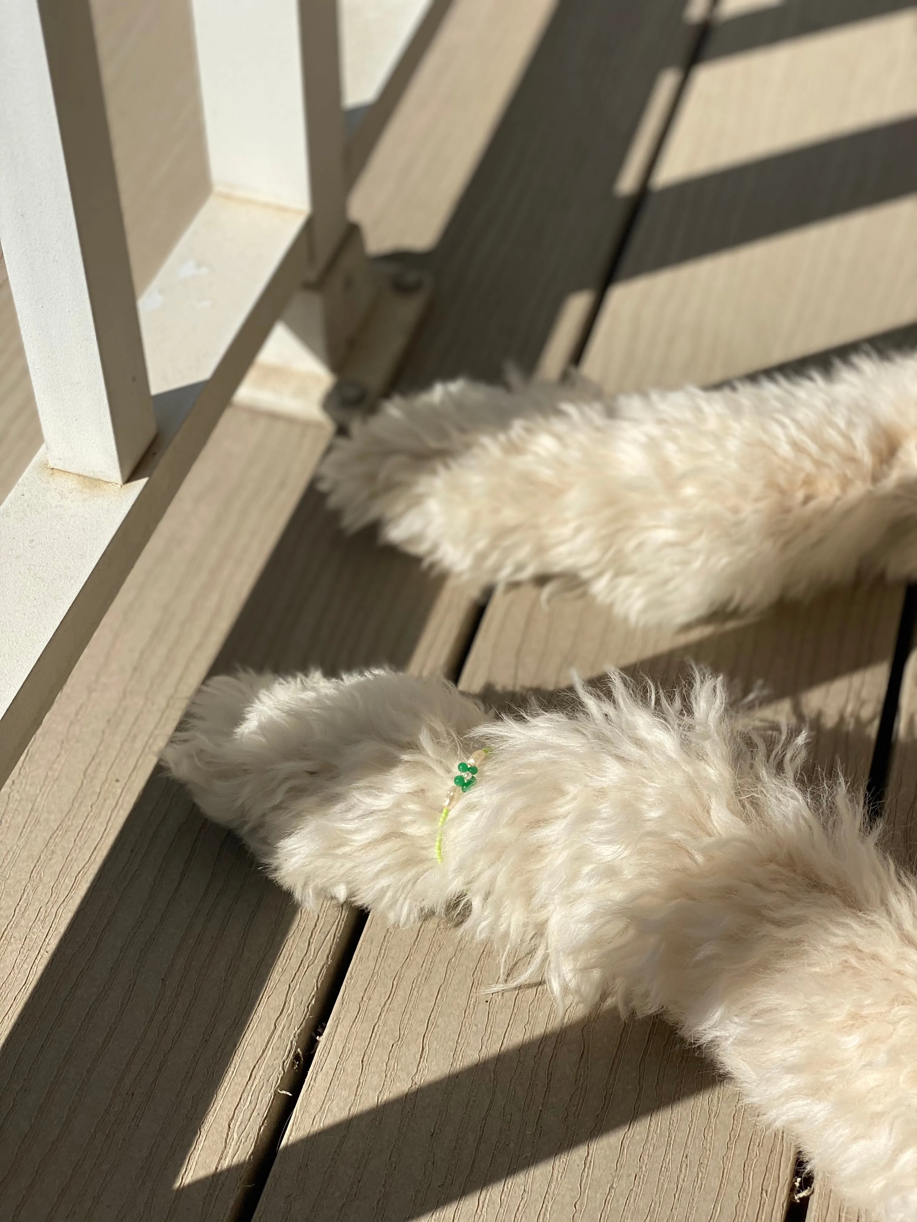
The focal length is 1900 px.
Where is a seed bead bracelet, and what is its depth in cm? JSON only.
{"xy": [459, 791], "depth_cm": 65.6}
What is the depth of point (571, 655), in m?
0.75
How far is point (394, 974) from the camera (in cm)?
65.9
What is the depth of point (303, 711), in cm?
67.7
